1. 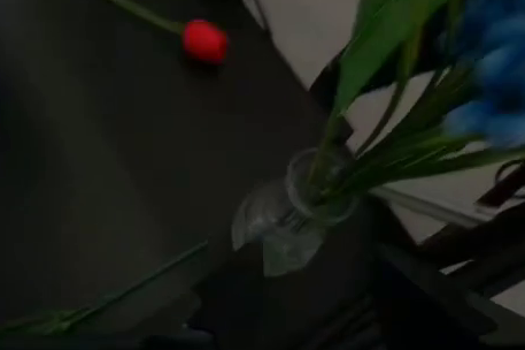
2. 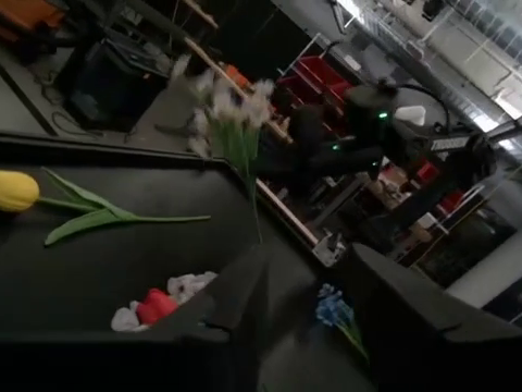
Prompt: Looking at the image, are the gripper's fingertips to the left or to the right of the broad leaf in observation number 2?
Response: Right

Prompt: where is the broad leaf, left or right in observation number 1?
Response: Right

